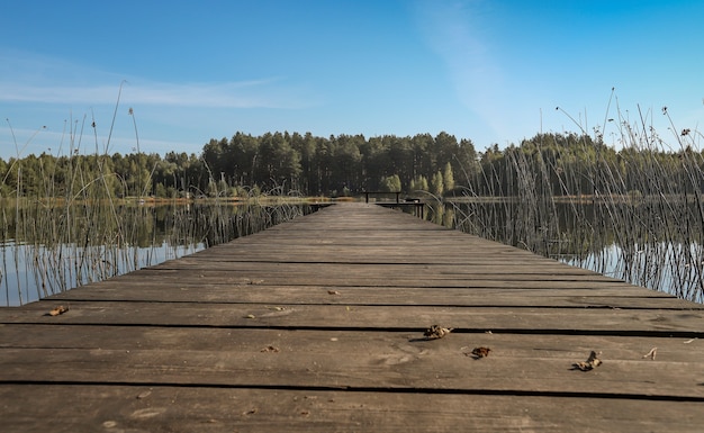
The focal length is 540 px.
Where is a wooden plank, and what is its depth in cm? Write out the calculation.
Location: (379, 297)
Edges: (55, 297), (703, 306)
Size in the image = sqrt((703 - 55)^2 + (306 - 297)^2) = 648 px
Real size: about 145.0 cm
Depth = focal length * real size / size in the image = 540 * 145.0 / 648 = 120.8 cm
